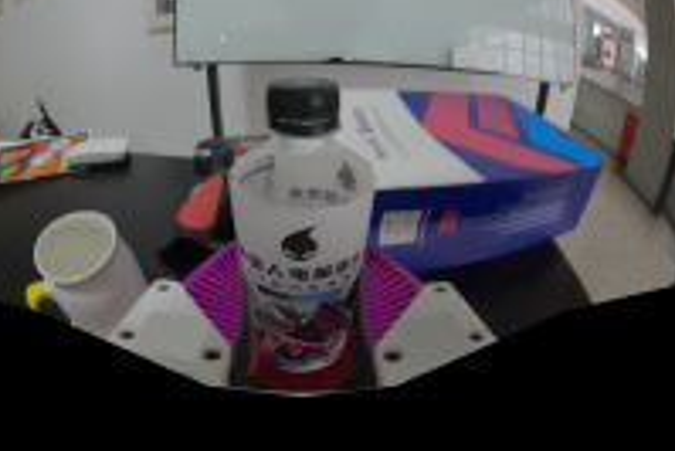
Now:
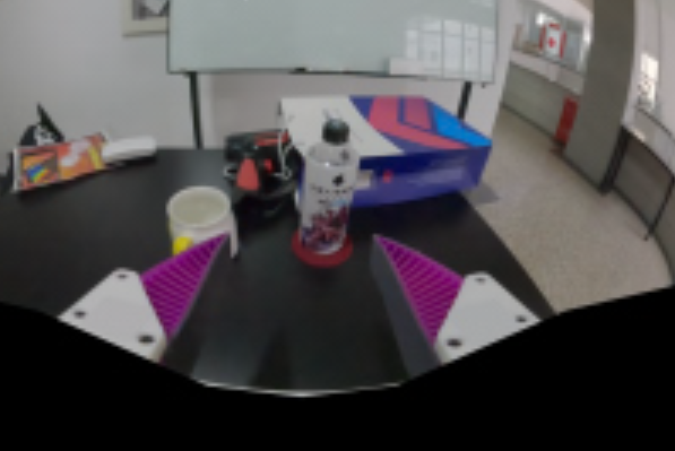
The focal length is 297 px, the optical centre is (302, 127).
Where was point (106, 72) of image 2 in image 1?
[131, 73]
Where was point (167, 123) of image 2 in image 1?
[196, 131]
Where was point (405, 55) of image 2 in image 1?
[472, 46]
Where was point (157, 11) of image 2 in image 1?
hidden
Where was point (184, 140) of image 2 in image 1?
hidden
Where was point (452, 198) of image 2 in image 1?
[543, 251]
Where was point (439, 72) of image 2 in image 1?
[514, 70]
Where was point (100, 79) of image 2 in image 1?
[125, 80]
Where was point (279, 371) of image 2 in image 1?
out of view
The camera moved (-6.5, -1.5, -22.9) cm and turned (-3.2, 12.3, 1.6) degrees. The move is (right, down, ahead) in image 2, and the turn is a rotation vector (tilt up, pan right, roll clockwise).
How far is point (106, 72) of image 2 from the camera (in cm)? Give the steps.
In image 1: (131, 73)
Lens distortion: too large to triangulate
Estimated depth ≈ 121.1 cm
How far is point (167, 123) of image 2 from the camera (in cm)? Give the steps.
In image 1: (196, 131)
Lens distortion: too large to triangulate
Estimated depth ≈ 137.5 cm
